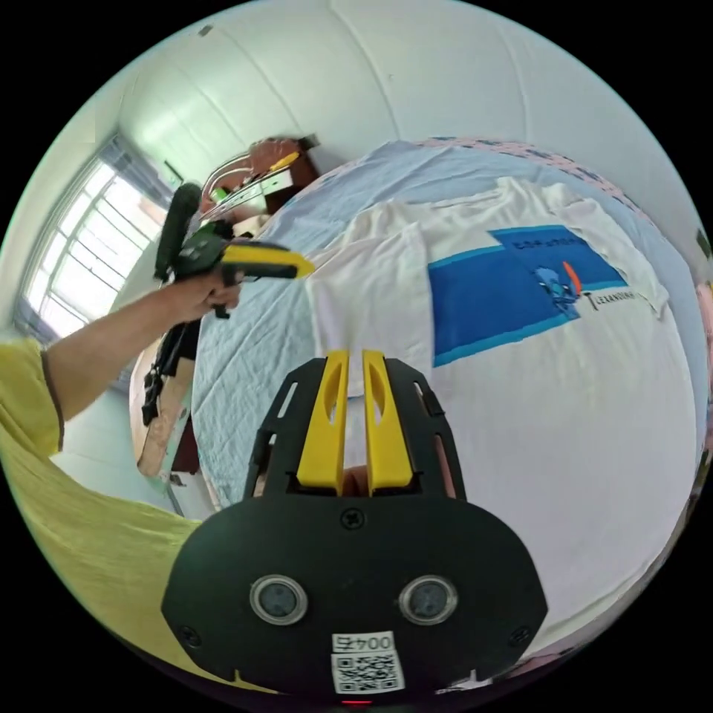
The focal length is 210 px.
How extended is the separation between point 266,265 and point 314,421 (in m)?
0.168

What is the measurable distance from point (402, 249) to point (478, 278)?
0.377ft

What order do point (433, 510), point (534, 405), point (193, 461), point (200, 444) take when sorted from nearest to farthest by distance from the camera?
point (433, 510) → point (534, 405) → point (200, 444) → point (193, 461)

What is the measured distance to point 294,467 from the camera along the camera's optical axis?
0.203ft

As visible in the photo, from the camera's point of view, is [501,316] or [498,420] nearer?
[498,420]

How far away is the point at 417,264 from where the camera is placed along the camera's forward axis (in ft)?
0.812

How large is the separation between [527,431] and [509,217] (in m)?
0.317

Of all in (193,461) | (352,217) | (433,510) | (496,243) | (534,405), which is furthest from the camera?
(193,461)

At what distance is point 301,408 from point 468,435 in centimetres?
15.1

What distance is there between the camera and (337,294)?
0.280m

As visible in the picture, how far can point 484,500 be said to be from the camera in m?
0.133

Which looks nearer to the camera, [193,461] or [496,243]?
[496,243]

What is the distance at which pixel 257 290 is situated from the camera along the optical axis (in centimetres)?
38.0

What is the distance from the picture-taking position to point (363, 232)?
30.9 centimetres

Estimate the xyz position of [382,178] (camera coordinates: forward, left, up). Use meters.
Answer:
(0.402, -0.069, 0.469)

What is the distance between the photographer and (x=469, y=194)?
0.280 m

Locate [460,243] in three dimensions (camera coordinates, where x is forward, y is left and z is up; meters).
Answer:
(0.235, -0.143, 0.163)

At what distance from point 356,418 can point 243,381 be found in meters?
0.203

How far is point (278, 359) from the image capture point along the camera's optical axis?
0.280m

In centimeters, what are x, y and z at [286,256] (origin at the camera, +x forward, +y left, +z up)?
(18.8, 7.0, 10.9)

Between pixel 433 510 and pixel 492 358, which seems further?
pixel 492 358

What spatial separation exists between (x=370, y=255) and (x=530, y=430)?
0.979ft

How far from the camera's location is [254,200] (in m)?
1.089
